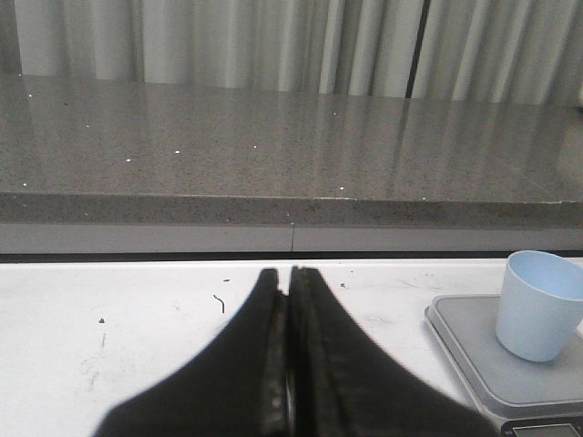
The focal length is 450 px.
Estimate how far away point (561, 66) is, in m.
1.25
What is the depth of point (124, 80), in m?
1.14
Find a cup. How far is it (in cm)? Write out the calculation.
Location: (541, 299)
Edge pixels: (532, 360), (550, 254)
Span in pixels = √((550 - 532)² + (360 - 254)²) = 108 px
Actual span ≈ 10.1 cm
Depth = focal length × actual span / span in pixels = 450 × 10.1 / 108 = 42.1 cm
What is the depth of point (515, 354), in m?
0.43
